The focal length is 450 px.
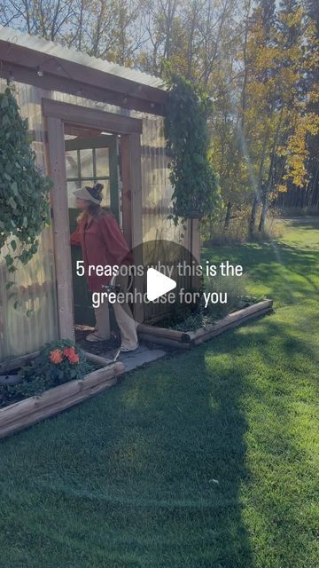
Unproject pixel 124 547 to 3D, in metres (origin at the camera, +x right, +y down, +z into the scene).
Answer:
(-0.18, 1.36, 2.32)

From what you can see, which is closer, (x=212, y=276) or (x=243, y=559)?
(x=243, y=559)

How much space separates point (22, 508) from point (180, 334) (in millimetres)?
2966

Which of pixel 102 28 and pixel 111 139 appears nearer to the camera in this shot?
pixel 111 139

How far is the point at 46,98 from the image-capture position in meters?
4.04

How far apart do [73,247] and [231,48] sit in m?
13.2

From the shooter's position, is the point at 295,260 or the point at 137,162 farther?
the point at 295,260

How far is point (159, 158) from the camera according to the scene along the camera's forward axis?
18.6ft

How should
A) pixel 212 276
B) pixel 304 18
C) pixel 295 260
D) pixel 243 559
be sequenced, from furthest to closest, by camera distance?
pixel 304 18 → pixel 295 260 → pixel 212 276 → pixel 243 559

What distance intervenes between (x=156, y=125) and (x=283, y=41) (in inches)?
542

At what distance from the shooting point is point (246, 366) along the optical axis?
183 inches

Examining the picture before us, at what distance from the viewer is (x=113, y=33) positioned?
46.8 feet

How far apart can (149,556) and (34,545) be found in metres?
0.60

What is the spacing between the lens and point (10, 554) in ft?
7.43

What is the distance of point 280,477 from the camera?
2859 mm

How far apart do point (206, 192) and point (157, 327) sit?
1824mm

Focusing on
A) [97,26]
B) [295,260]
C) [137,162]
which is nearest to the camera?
[137,162]

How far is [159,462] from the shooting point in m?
3.02

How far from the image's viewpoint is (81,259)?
589 centimetres

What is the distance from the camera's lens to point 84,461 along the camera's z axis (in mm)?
3039

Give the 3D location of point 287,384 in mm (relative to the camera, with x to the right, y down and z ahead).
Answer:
(1209, 949, 4227)

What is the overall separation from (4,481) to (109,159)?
373 cm

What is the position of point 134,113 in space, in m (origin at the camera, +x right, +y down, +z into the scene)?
(-0.29, -1.96, 5.14)
